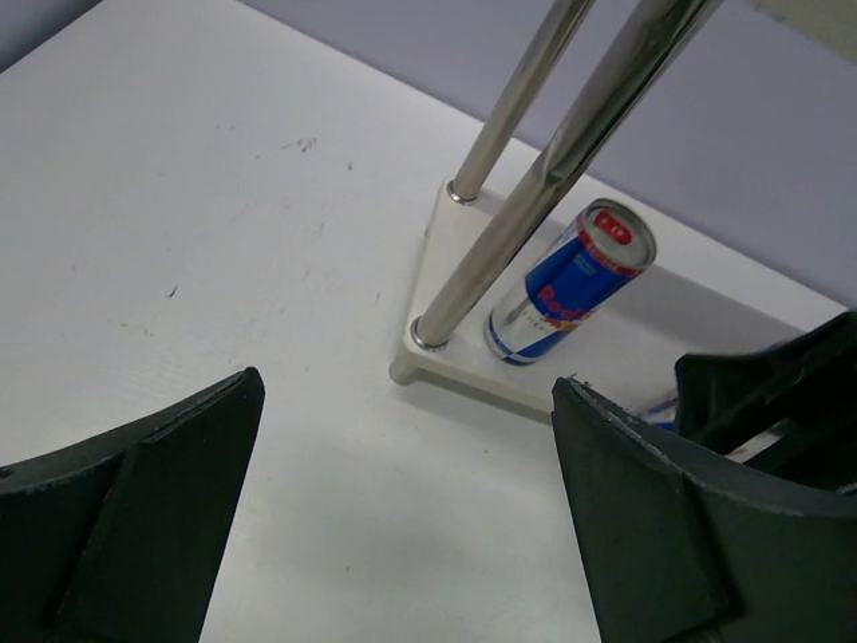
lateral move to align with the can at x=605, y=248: 11 cm right.
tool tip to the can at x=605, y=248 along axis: 14 cm.
